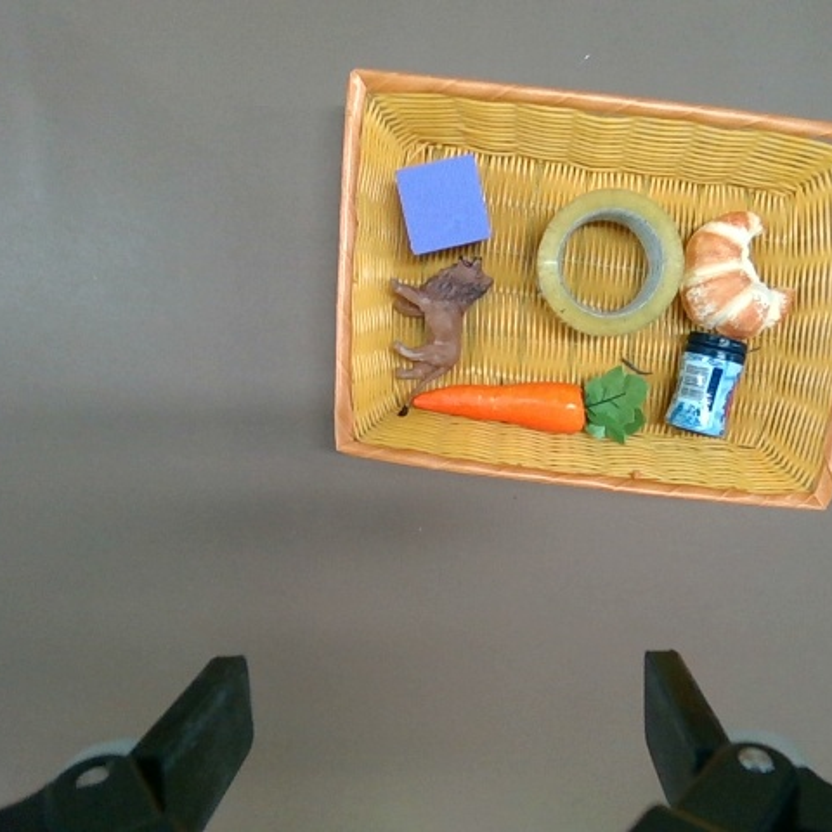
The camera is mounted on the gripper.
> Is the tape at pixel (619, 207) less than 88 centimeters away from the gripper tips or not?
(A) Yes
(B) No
A
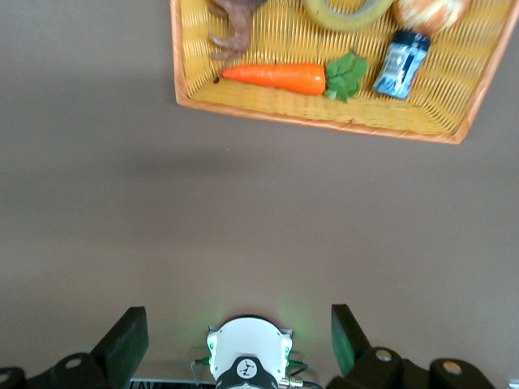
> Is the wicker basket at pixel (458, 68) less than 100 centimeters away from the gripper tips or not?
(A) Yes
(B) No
A
